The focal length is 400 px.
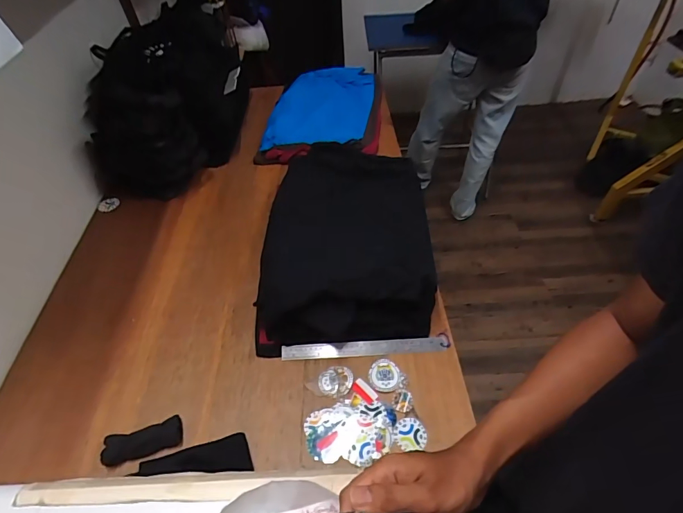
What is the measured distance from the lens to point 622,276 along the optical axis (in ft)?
6.124

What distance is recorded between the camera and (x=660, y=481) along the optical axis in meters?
0.349

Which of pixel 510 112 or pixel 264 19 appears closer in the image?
pixel 510 112

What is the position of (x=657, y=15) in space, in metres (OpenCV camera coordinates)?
(1.614, -1.228, 2.018)

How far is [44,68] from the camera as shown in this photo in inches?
40.01

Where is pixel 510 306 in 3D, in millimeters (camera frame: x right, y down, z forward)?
(767, 224, 1790)

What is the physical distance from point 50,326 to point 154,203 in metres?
0.404

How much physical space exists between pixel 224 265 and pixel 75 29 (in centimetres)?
81.8

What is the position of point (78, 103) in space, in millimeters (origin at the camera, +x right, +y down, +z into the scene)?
(-732, -425, 1101)

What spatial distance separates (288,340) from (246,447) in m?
0.202

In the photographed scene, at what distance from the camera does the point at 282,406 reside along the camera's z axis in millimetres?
725

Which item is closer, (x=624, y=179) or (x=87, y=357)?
(x=87, y=357)

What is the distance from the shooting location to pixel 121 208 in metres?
1.123

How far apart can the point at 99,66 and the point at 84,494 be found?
3.790 ft

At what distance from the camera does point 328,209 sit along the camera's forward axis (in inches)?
38.34

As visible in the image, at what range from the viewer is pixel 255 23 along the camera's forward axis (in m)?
1.914

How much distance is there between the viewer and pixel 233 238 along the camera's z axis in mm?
1002

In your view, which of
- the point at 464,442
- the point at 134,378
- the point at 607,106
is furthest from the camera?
the point at 607,106

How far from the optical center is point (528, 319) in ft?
5.716

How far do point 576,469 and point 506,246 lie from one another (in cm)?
183.4

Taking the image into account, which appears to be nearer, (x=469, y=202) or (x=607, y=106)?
(x=469, y=202)

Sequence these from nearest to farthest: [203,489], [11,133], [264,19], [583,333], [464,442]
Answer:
[464,442] < [583,333] < [203,489] < [11,133] < [264,19]

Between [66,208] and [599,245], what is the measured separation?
2.176 metres
